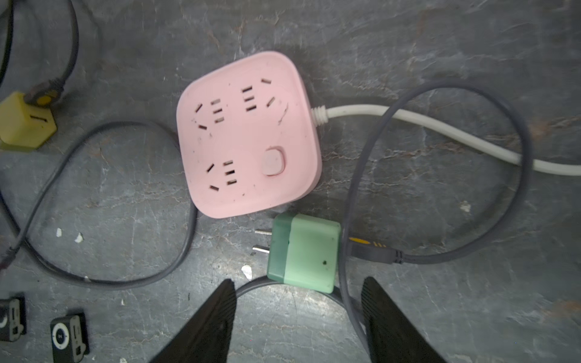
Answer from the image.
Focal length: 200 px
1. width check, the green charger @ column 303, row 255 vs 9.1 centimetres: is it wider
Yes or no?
no
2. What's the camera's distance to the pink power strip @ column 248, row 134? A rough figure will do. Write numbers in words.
thirteen centimetres
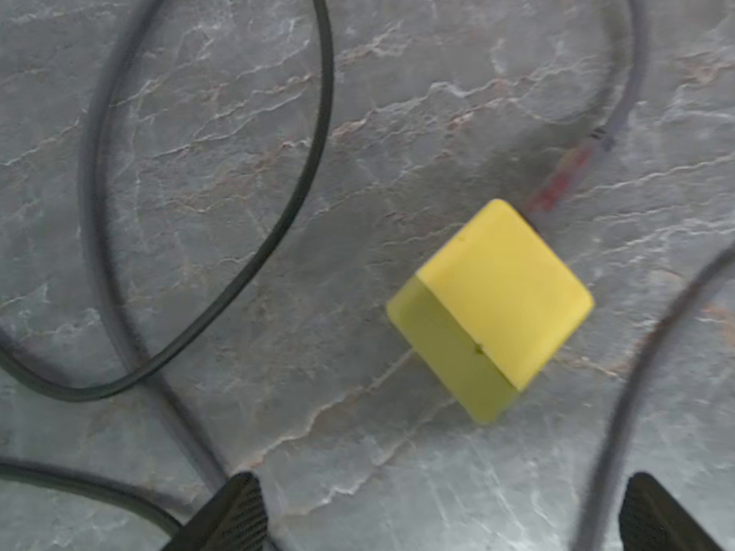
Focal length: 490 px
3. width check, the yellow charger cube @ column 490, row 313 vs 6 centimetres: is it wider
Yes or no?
no
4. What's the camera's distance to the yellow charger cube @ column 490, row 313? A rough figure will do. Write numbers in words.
thirteen centimetres
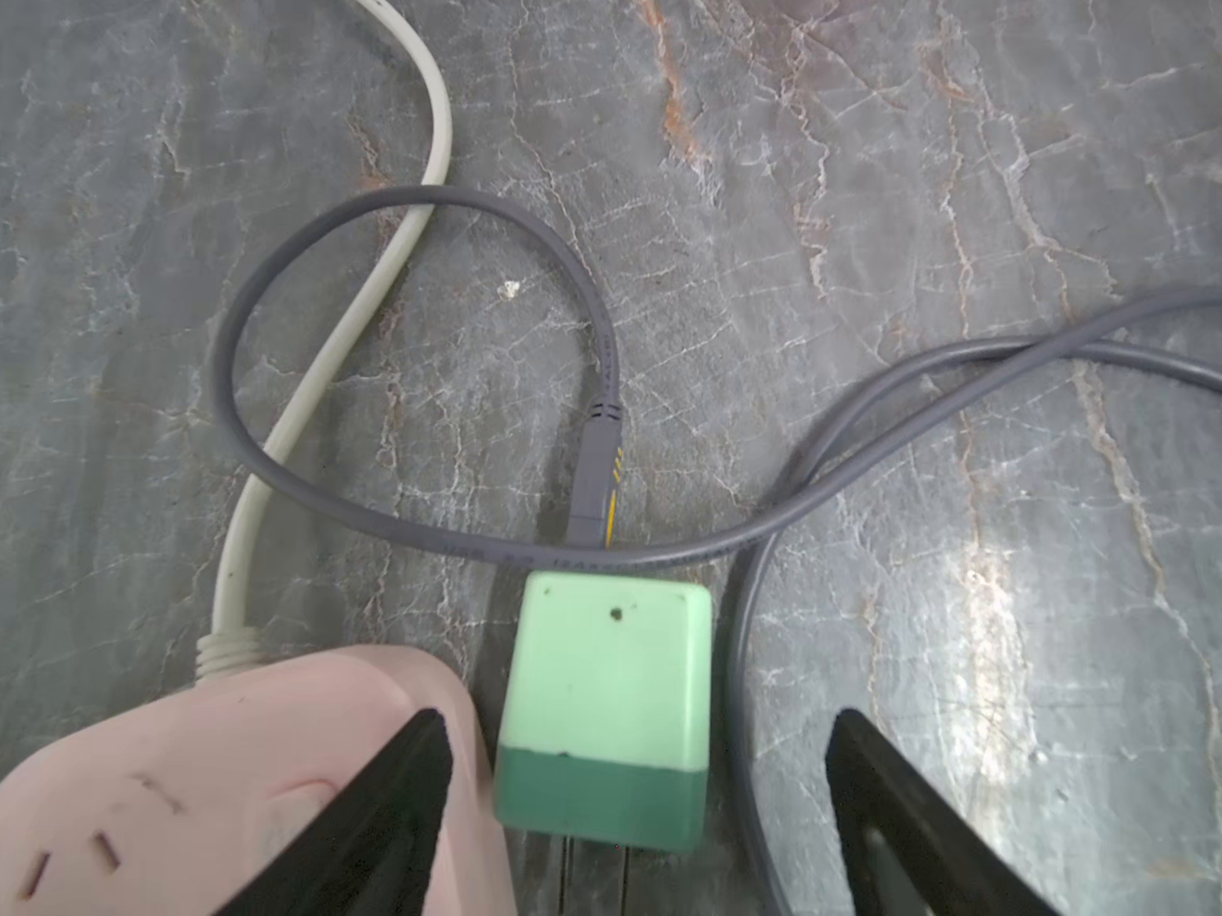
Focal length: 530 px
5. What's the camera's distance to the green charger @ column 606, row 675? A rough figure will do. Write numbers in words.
ten centimetres
